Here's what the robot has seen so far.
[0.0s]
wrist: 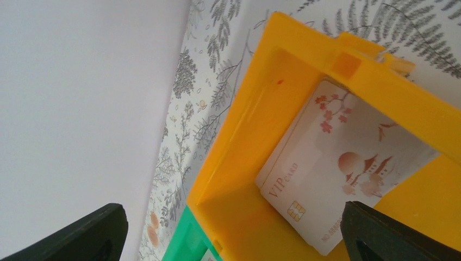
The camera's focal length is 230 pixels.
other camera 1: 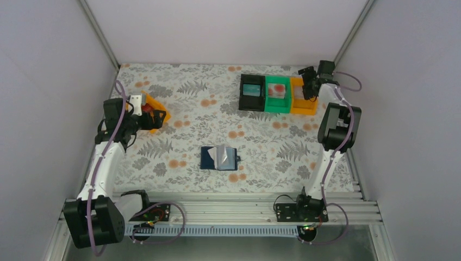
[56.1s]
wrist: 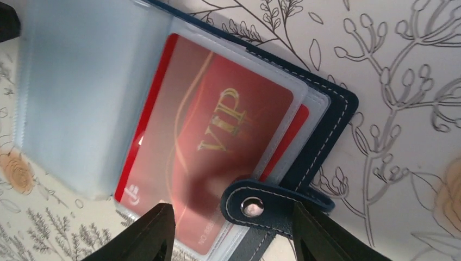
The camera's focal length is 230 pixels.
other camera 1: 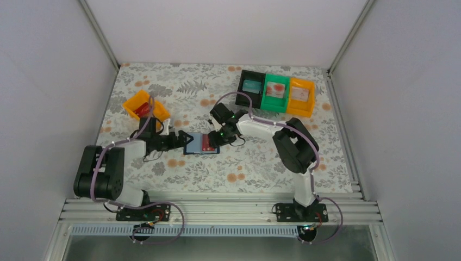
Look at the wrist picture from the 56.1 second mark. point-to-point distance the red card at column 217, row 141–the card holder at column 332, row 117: 2 in
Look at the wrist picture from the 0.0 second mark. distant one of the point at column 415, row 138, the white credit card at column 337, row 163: the white credit card at column 337, row 163
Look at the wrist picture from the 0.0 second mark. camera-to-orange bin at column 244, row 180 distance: 6 in
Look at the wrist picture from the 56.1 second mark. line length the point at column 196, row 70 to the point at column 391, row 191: 4 in
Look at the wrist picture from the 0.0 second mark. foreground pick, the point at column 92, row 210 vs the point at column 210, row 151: the point at column 210, row 151
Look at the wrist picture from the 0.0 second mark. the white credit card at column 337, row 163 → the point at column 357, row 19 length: 3 in
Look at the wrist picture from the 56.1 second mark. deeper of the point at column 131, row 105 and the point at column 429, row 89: the point at column 131, row 105
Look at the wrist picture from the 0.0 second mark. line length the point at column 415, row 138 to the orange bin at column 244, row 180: 4 in
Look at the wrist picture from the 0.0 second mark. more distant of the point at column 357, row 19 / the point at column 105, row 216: the point at column 357, row 19
